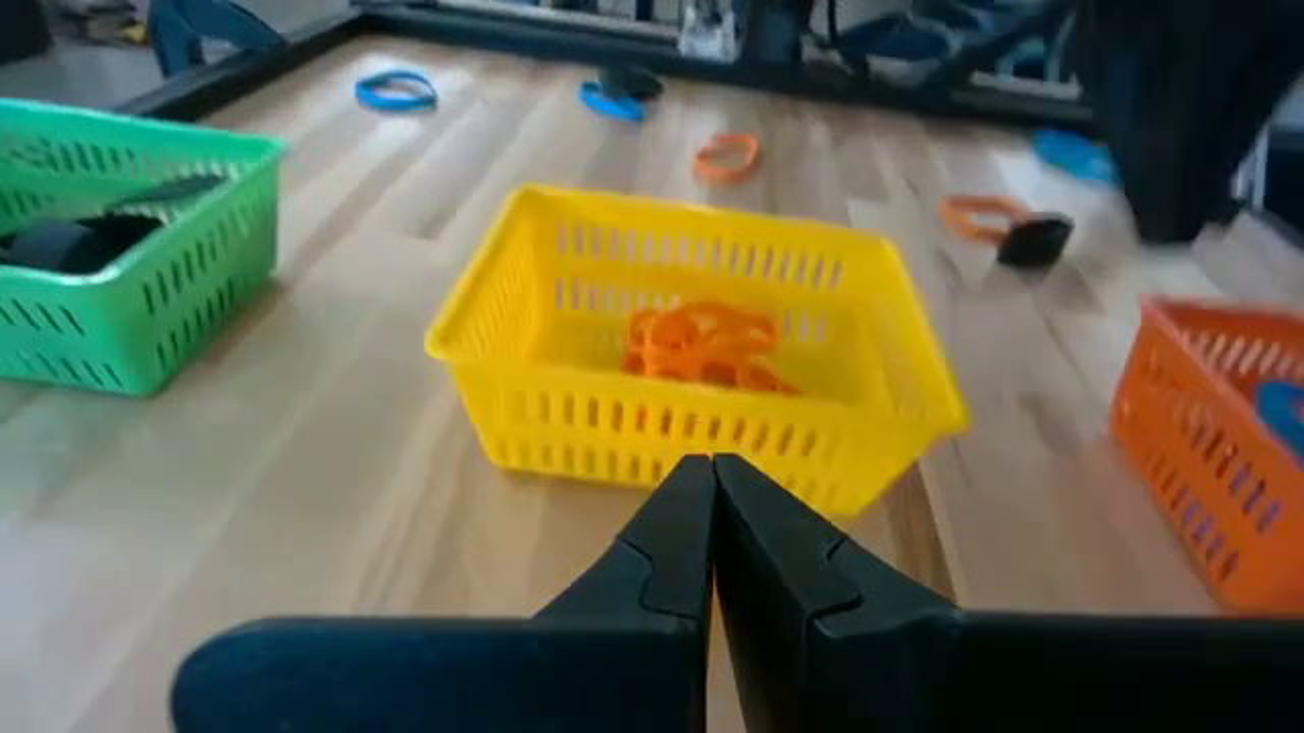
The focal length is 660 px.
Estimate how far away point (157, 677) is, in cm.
16.0
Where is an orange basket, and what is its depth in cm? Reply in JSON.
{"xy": [1219, 469], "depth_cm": 21.1}
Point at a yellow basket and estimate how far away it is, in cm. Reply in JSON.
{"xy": [591, 255], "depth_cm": 27.0}
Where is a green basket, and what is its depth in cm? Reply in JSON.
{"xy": [106, 328], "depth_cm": 19.8}
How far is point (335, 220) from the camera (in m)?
0.335
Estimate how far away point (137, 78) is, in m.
2.730
